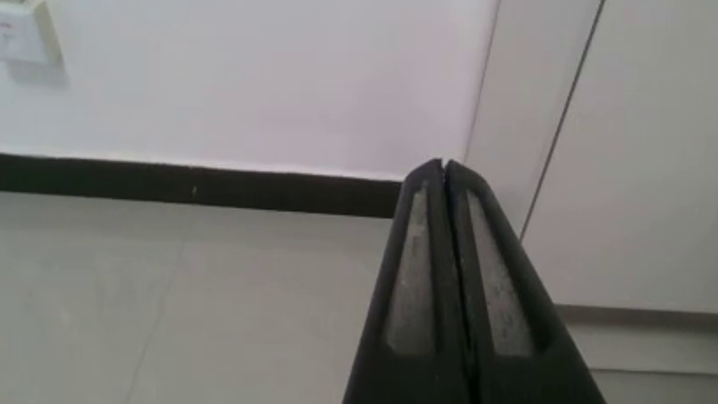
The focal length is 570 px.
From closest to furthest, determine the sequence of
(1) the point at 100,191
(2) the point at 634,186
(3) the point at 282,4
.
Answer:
(2) the point at 634,186, (3) the point at 282,4, (1) the point at 100,191

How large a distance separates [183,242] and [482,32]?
0.528m

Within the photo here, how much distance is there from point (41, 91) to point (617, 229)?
2.533 feet

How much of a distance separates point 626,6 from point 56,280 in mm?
780

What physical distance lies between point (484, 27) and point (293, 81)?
0.885ft

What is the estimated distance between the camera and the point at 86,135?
0.853 m

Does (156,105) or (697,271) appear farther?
(156,105)

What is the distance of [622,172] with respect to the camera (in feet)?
1.756

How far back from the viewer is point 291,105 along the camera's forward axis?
32.20 inches

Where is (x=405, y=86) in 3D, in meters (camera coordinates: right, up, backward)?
(0.065, 0.163, -0.797)

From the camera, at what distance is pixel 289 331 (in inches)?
30.58

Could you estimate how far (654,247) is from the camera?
0.606 metres

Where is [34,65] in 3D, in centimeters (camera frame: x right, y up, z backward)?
(-43.7, 18.4, -78.6)

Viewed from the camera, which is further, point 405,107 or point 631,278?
point 405,107

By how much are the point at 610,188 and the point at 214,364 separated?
52.4 cm

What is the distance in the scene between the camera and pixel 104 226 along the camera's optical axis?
875mm

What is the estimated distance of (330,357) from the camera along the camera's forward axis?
75.2 centimetres

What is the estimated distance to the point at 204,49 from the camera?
768mm

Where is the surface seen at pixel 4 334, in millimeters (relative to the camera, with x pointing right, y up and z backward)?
(-454, -171, -748)

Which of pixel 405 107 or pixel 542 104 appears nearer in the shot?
pixel 542 104

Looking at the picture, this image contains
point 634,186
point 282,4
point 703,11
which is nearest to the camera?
point 703,11

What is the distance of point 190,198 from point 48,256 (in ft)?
0.691

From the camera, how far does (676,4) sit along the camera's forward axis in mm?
426
